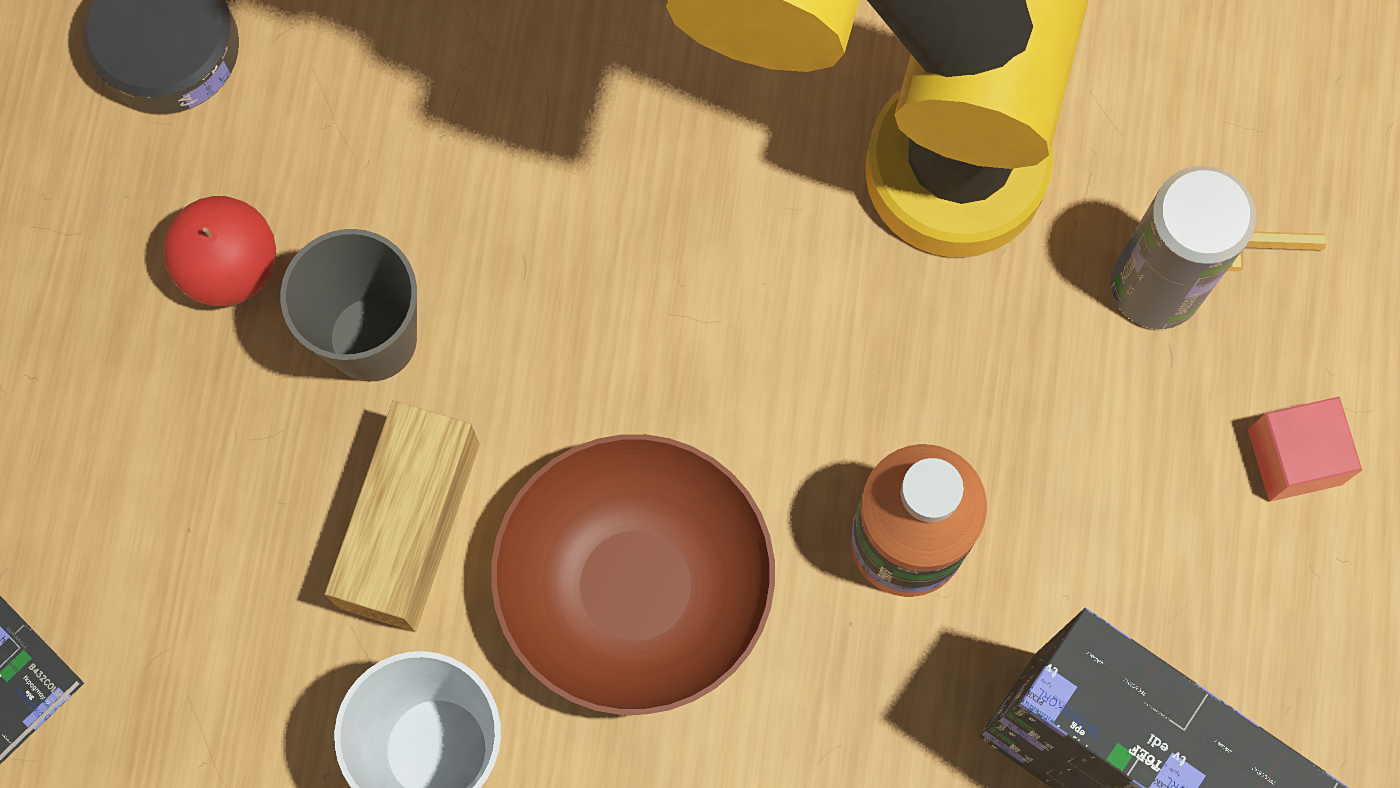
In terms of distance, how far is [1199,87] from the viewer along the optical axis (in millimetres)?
1324

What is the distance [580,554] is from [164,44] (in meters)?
0.38

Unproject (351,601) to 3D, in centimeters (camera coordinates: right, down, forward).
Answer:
(-18.5, 11.0, 119.9)

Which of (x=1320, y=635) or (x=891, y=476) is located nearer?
(x=891, y=476)

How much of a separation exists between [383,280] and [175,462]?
0.16 m

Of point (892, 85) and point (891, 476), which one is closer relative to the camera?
point (891, 476)

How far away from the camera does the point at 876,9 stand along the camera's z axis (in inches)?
41.73

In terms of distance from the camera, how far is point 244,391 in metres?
1.28

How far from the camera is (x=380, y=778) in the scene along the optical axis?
3.910 ft

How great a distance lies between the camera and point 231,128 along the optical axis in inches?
51.91

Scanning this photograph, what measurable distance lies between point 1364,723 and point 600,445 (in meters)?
0.44

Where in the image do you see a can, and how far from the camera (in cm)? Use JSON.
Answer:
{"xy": [1183, 246], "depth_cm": 116.0}

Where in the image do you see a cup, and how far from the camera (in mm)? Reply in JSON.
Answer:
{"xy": [417, 725], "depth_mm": 1230}

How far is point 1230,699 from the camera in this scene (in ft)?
4.06

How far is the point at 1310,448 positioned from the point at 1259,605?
93mm

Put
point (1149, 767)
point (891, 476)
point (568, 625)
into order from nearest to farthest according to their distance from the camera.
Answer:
point (1149, 767), point (891, 476), point (568, 625)

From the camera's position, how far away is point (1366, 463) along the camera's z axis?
4.164 feet

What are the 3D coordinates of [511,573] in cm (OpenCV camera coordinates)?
(-10.2, 9.7, 122.3)

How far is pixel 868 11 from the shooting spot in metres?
1.34
